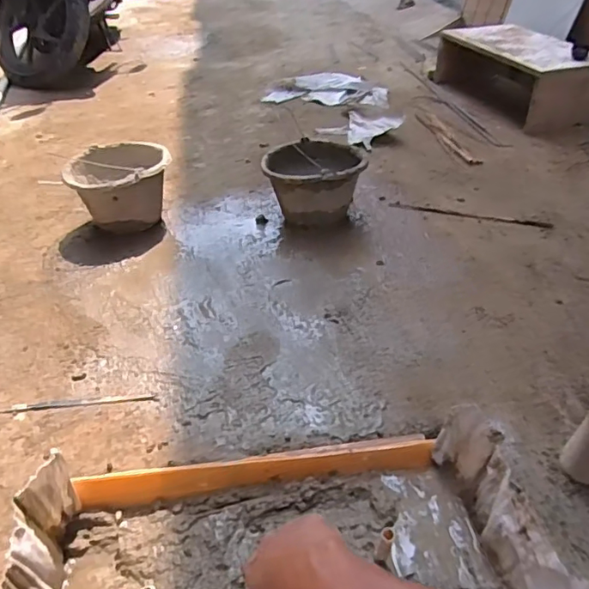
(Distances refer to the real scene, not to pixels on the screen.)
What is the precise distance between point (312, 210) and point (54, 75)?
5.557 ft

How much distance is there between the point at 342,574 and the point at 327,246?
93.5cm

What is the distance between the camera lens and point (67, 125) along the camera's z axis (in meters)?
1.920

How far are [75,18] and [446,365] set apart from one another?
2068 millimetres

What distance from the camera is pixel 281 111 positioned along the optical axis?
6.447 ft

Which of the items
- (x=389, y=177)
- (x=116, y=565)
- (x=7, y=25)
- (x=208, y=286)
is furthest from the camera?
(x=7, y=25)

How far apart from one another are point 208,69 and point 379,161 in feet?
4.063

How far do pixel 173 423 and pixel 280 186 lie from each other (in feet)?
2.025

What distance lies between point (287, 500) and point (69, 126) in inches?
65.17

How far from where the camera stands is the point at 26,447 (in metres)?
0.819

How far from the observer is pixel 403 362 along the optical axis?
0.952 meters

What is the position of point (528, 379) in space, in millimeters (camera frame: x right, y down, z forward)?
(398, 144, 912)

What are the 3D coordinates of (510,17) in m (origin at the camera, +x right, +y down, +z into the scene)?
(0.996, -1.278, 2.475)

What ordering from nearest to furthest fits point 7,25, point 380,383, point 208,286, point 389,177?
1. point 380,383
2. point 208,286
3. point 389,177
4. point 7,25

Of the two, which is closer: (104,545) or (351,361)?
(104,545)

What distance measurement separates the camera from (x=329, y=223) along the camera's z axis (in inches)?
51.83

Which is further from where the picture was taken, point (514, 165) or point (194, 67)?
point (194, 67)

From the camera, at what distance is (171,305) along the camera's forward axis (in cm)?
107.6

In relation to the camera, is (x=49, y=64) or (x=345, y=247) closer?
(x=345, y=247)

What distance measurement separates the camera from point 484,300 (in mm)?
1086

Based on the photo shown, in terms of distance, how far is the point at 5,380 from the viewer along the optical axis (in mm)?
929

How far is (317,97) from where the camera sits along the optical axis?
2.061 m

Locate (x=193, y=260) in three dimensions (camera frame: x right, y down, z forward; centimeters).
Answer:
(-22.8, -7.7, 121.4)
